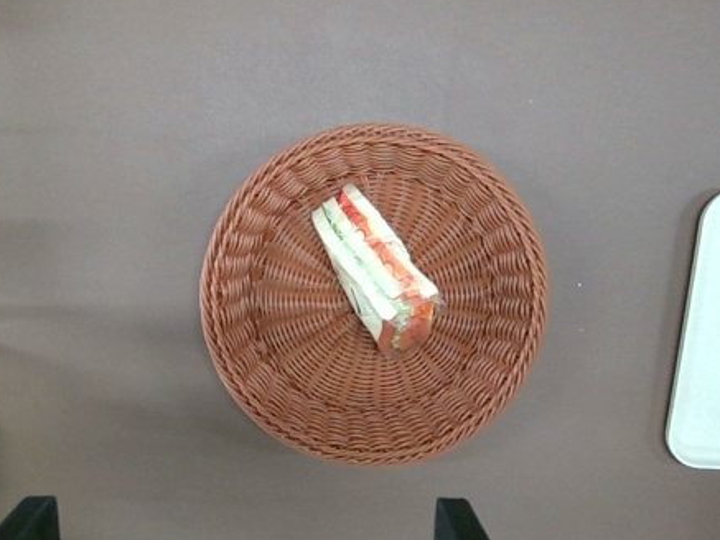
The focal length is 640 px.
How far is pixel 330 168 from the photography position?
555mm

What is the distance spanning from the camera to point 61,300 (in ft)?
1.888

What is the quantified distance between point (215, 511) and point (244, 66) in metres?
0.421

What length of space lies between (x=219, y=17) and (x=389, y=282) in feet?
0.926

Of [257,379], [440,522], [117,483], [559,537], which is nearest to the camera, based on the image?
[440,522]

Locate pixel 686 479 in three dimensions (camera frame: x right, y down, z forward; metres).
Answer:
(0.314, 0.204, 0.637)

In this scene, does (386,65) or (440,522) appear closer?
(440,522)

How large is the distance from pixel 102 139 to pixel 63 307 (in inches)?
6.32

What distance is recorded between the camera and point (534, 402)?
62.0 centimetres

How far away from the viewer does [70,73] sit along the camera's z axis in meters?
0.557

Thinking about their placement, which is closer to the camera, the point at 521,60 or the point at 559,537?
the point at 521,60

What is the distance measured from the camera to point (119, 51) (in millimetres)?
559

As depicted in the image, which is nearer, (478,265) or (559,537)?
(478,265)

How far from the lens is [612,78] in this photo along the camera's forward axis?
59.5 centimetres

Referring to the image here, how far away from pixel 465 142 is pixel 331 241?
0.505 ft

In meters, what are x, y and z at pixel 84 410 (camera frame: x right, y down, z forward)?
(-0.265, 0.135, 0.586)

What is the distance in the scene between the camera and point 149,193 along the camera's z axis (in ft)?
1.882

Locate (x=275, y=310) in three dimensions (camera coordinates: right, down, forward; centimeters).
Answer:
(-7.7, 3.7, 57.8)

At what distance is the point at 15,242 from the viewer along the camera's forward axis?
1.861 feet

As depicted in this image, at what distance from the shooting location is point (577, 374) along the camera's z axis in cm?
62.0

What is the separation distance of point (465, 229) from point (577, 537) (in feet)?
1.075

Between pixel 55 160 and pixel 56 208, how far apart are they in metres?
0.043

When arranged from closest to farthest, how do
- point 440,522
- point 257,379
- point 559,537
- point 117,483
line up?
point 440,522, point 257,379, point 117,483, point 559,537
